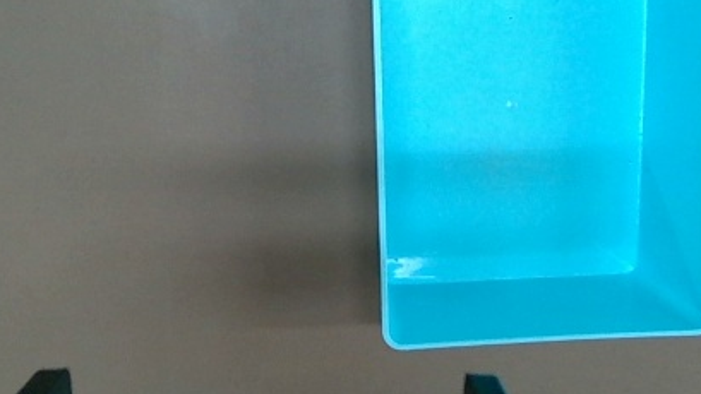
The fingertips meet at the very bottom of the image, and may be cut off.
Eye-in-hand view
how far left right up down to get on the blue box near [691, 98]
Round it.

Right 0.29m, then up 0.06m.

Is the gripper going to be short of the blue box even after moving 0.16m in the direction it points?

Yes.

